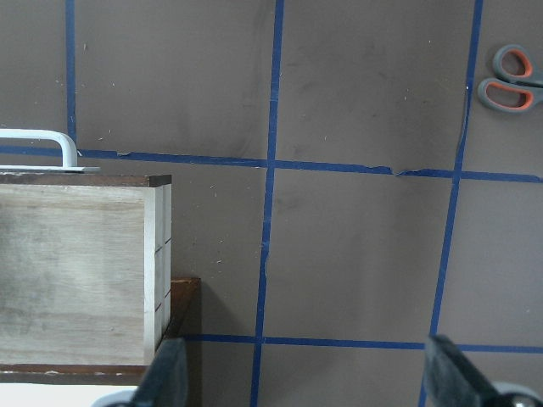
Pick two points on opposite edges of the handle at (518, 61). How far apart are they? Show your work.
True size ≈ 4.2 cm
Opposite edges: (516, 83), (520, 47)
Size in the image = √((520 - 516)² + (83 - 47)²) = 36 px
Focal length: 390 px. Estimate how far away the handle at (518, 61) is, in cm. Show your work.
Depth = focal length × true size / size in the image = 390 × 4.2 / 36 = 45.5 cm
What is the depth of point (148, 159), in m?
0.487
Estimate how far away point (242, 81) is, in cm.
47.3
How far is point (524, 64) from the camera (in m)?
0.477
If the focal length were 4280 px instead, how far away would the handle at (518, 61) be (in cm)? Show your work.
Depth = focal length × true size / size in the image = 4280 × 4.2 / 36 = 499.3 cm
